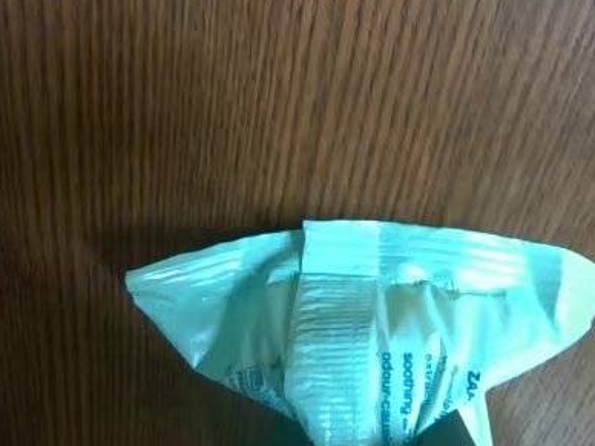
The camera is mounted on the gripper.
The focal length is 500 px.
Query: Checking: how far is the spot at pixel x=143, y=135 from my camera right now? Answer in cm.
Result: roughly 10 centimetres
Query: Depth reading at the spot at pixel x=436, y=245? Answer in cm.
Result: roughly 9 centimetres
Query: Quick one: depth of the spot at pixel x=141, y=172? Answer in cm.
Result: roughly 10 centimetres
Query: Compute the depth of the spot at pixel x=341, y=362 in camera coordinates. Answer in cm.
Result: roughly 8 centimetres
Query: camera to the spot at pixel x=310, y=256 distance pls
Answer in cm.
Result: roughly 9 centimetres
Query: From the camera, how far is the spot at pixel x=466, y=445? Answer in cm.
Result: roughly 6 centimetres
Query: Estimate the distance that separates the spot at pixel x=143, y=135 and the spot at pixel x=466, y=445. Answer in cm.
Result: roughly 8 centimetres
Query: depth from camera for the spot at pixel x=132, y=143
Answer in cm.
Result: roughly 10 centimetres
